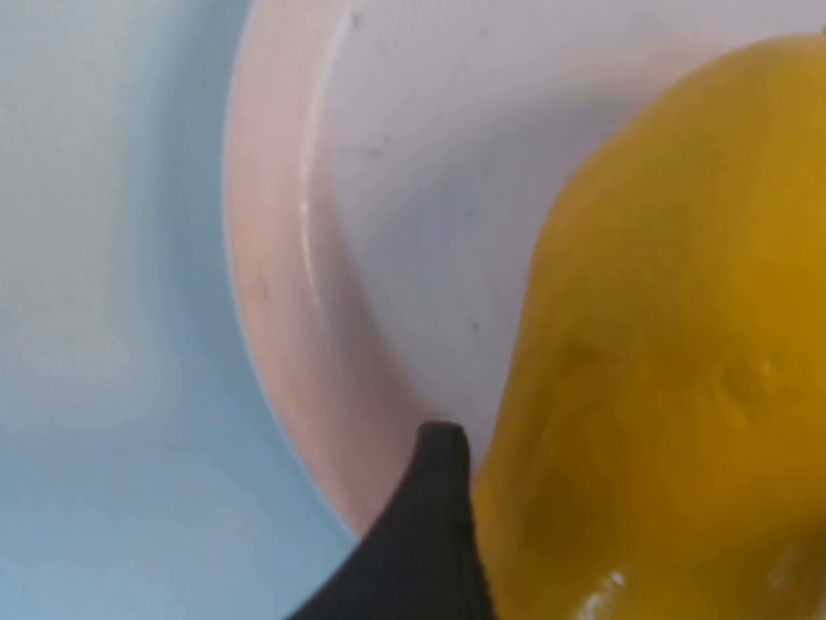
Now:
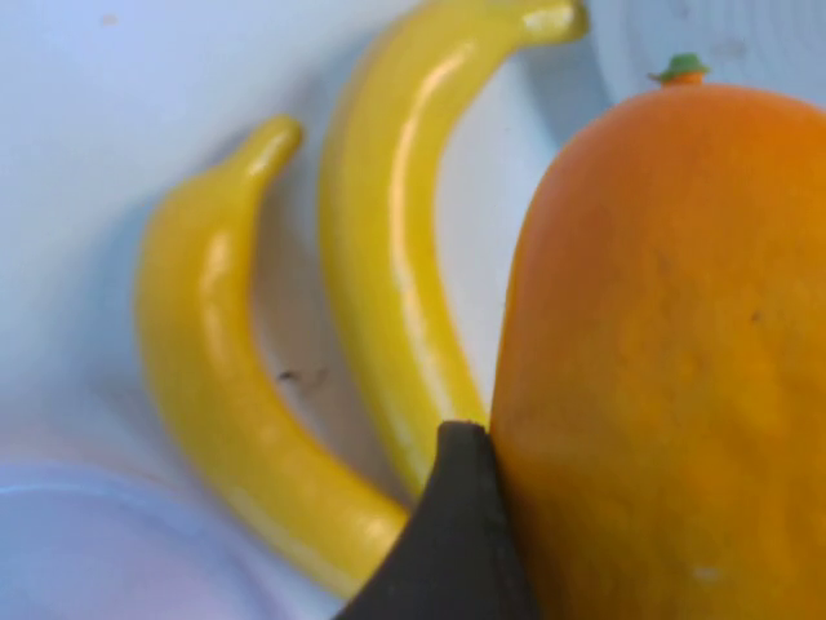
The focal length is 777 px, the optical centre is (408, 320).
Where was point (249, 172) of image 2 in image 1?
out of view
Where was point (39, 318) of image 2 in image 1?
out of view
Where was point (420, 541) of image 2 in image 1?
on the gripper
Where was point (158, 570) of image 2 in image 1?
out of view
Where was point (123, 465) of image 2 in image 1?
out of view
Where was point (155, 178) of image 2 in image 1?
out of view
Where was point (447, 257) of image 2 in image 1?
out of view
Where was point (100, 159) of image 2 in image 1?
out of view
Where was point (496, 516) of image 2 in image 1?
on the gripper
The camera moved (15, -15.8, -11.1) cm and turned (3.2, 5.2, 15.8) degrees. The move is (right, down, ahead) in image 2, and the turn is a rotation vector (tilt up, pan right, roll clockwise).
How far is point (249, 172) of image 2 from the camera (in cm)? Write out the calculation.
Same point in image 1: out of view, so can't triangulate
Depth by eye ≈ 24.4 cm
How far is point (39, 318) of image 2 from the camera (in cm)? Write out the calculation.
Same point in image 1: out of view, so can't triangulate
Depth by eye ≈ 27.2 cm
